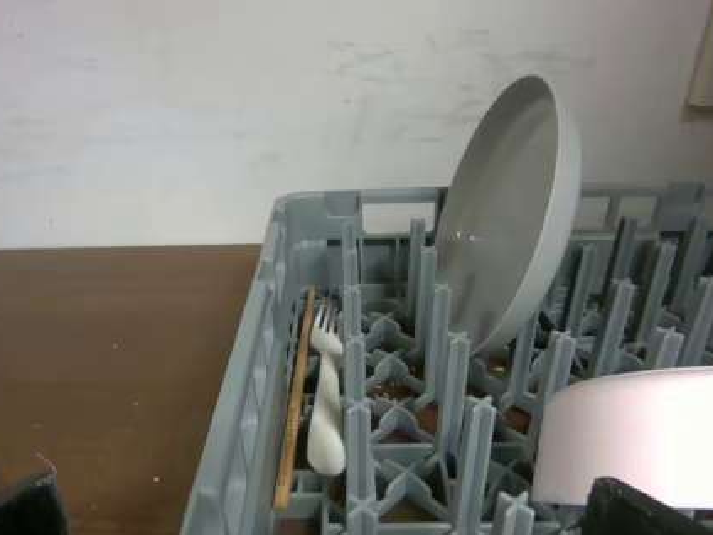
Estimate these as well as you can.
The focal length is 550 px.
<question>By how much should the gripper move forward to bring its tips level with the white plastic fork @ (324, 424)?
A: 20cm
B: 41cm
C: 86cm
D: 9cm</question>
<answer>A</answer>
<question>By how much should the gripper move forward to bring its tips level with the thin wooden stick @ (284, 481)?
A: 16cm
B: 27cm</question>
<answer>A</answer>
<question>Do we move right or left to line up with the thin wooden stick @ (284, 481)?
A: left
B: right</question>
<answer>A</answer>
